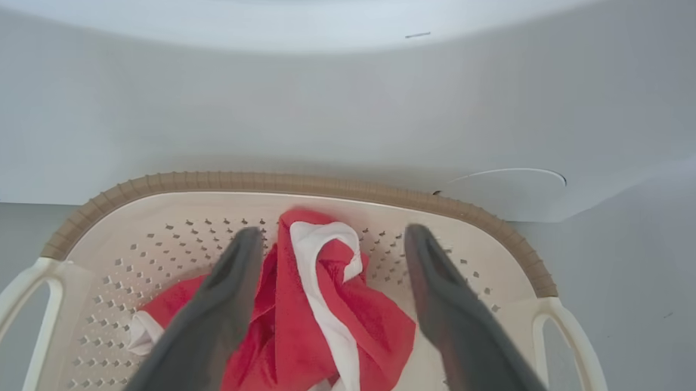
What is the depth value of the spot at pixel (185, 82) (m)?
About 0.185 metres from the camera.
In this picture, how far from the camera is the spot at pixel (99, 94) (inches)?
Estimated at 7.5 inches.
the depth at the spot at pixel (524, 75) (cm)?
Approximately 18.1 centimetres.
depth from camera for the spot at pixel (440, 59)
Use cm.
It's about 17.1 centimetres away.
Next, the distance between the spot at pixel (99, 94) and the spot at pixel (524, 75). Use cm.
Around 22.2 centimetres.
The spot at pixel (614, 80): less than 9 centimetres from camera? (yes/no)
no
